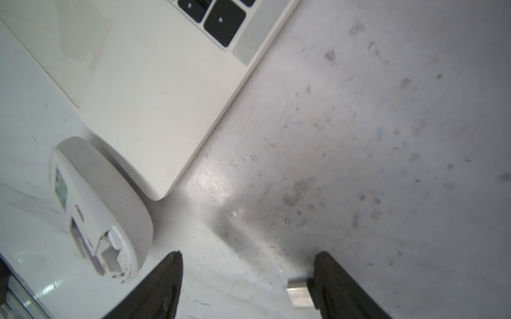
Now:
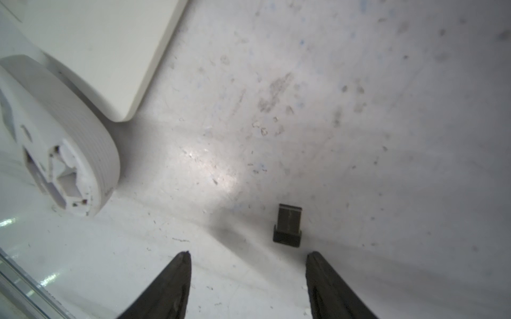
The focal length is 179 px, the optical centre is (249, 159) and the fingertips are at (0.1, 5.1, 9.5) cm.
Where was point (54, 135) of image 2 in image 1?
[105, 222]
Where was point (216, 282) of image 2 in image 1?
out of view
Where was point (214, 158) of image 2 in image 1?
[240, 236]
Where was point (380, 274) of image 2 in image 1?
out of view
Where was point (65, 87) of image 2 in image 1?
[112, 168]
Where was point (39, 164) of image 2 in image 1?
[87, 240]
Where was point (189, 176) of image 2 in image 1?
[214, 248]
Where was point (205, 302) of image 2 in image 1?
out of view
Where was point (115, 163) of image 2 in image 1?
[150, 234]
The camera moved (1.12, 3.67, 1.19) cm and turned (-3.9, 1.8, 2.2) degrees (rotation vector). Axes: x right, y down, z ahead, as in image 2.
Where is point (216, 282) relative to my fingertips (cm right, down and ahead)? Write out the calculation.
In image 1: out of view, so can't triangulate
Depth by eye ≈ 11.9 cm
Right of the camera ≈ -2.2 cm
Down from the camera ≈ 7.6 cm
Offset = (right, down, depth) - fingertips = (-2.2, 7.6, 11.9) - (0.1, 5.1, 9.5) = (-2.3, 2.5, 2.4) cm
Between the fingers? no
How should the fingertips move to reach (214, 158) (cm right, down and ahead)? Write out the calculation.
In image 1: (240, 236)
Lens distortion: small, but non-square pixels can throw off triangulation
Depth by eye ≈ 9.8 cm
Right of the camera = (x - centre x) × depth / focal length = (214 - 249) × 9.8 / 179 = -1.9 cm
Down from the camera = (y - centre y) × depth / focal length = (158 - 159) × 9.8 / 179 = -0.1 cm
Offset = (right, down, depth) - fingertips = (-1.9, -0.1, 9.8) - (0.1, 5.1, 9.5) = (-2.0, -5.2, 0.3) cm
Between the fingers? no
